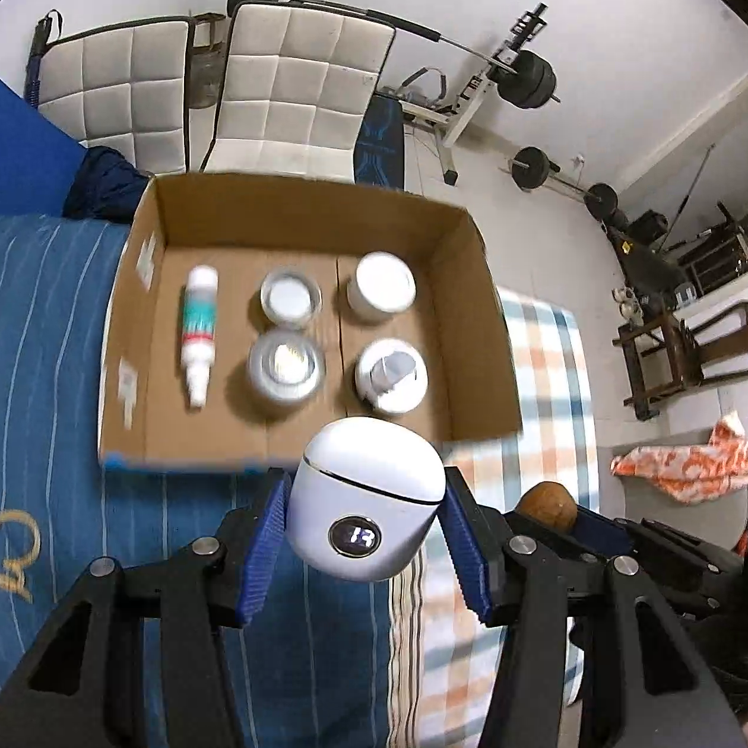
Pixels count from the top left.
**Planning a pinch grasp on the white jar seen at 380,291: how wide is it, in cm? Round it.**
The white jar seen at 380,291: about 8 centimetres.

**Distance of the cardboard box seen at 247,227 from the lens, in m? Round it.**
0.38 metres from the camera.

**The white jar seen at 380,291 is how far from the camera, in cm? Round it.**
Maybe 38 centimetres.

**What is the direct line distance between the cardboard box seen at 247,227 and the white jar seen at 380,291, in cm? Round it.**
Close to 17 centimetres.

